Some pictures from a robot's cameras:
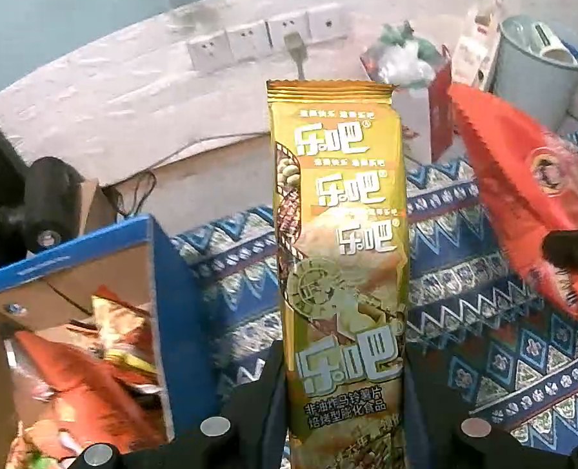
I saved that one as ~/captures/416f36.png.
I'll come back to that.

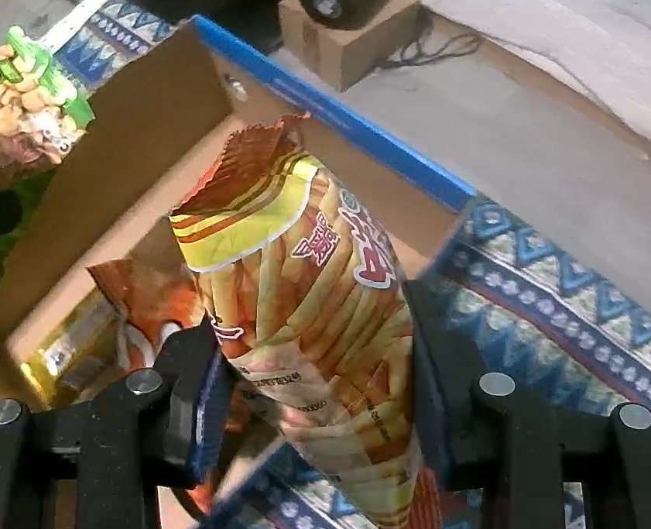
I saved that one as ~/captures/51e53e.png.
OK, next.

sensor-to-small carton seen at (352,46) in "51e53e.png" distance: 75.2 centimetres
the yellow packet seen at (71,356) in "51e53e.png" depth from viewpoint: 29.2 centimetres
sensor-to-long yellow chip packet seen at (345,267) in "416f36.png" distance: 10.2 centimetres
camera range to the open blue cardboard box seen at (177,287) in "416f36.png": 28.3 centimetres
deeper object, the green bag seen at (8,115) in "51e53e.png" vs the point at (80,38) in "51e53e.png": the point at (80,38) in "51e53e.png"
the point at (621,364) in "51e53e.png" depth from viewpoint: 28.4 centimetres
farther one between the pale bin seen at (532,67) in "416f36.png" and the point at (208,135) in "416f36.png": the point at (208,135) in "416f36.png"
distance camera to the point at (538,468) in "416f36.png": 5.7 centimetres
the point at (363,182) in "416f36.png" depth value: 10.5 centimetres
